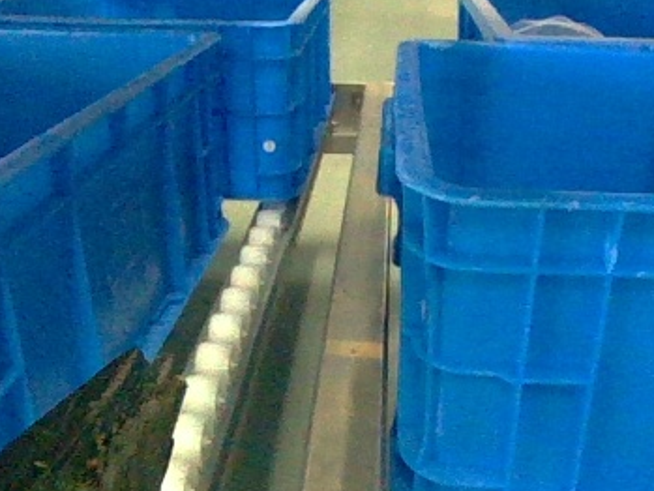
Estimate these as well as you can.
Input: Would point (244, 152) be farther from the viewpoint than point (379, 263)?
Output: Yes
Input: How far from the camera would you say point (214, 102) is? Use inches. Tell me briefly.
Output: Measured from the camera, point (214, 102) is 25.2 in away.
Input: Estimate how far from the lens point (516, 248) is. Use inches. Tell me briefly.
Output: In camera coordinates, point (516, 248) has a depth of 10.5 in.
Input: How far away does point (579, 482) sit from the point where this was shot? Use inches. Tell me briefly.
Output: Point (579, 482) appears at a camera distance of 12.3 in.
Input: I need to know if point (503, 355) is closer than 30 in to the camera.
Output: Yes
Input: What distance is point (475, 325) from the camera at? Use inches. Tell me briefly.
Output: The camera is separated from point (475, 325) by 11.2 in.
